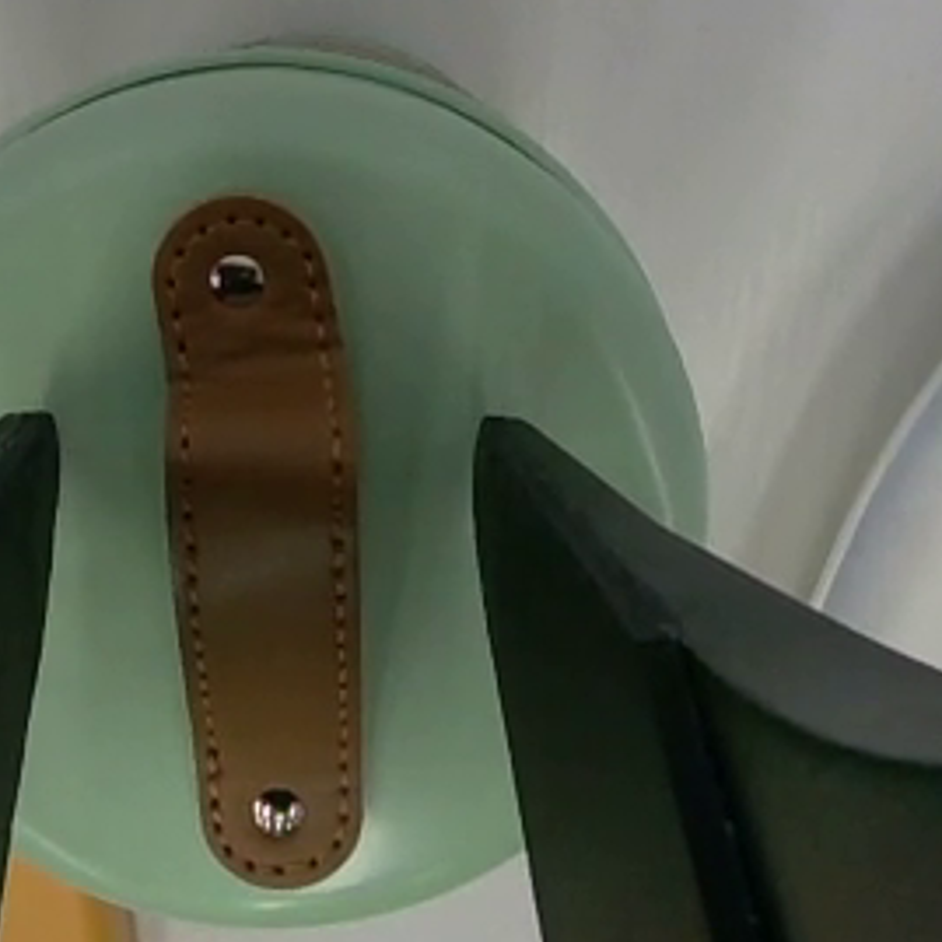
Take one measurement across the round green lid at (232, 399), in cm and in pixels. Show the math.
Actual size ≈ 10.3 cm
Opposite edges: (57, 109), (509, 854)
Size in pixels = √((509 - 57)² + (854 - 109)²) = 871 px
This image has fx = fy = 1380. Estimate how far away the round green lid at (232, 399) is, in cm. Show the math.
Distance = focal length · actual size / size in pixels = 1380 · 10.3 / 871 = 16.3 cm
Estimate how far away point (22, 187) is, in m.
0.154
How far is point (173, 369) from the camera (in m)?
0.149
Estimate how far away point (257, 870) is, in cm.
15.9
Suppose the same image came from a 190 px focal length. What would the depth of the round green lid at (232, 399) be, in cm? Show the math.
Distance = focal length · actual size / size in pixels = 190 · 10.3 / 871 = 2.2 cm
